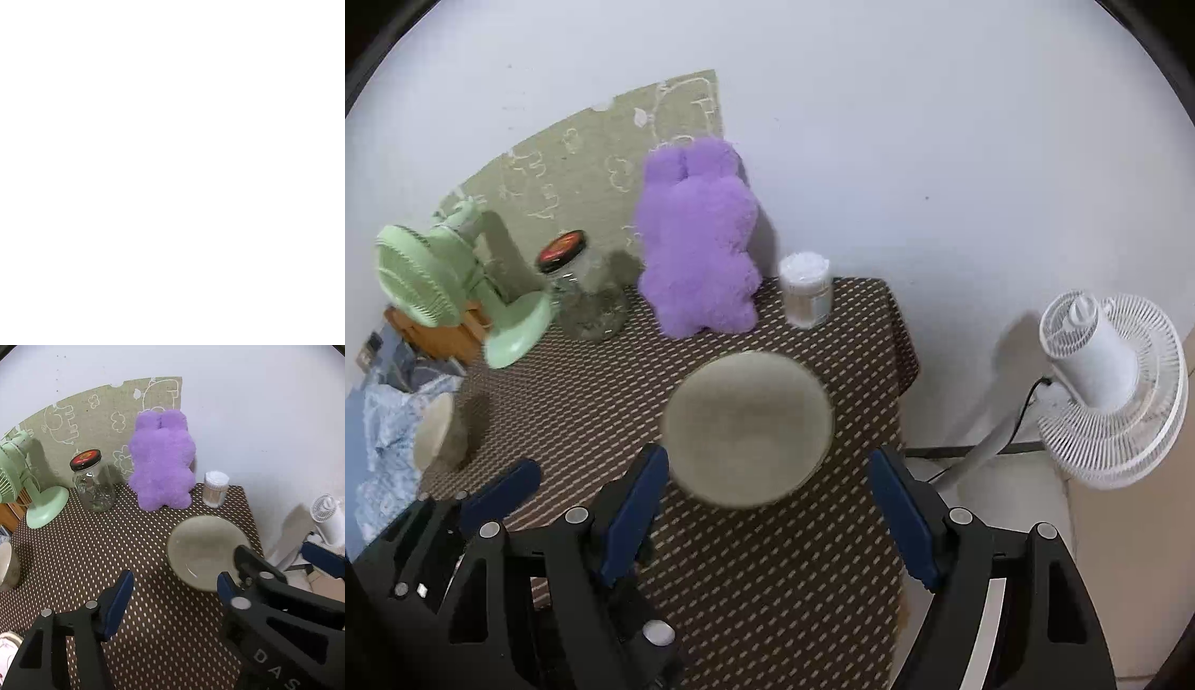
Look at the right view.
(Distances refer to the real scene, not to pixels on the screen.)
Q: How far from the spot at [795, 555] is the spot at [983, 457]?
A: The spot at [795, 555] lies at a distance from the spot at [983, 457] of about 0.447 meters.
Q: From the camera's point of view, is the spot at [795, 555] or the spot at [587, 573] farther away?
A: From the camera's viewpoint, the farther of the spot at [587, 573] and the spot at [795, 555] is the spot at [795, 555].
Q: At what distance from the camera does the spot at [686, 476] appear?
A: The spot at [686, 476] lies at roughly 0.208 meters from the camera.
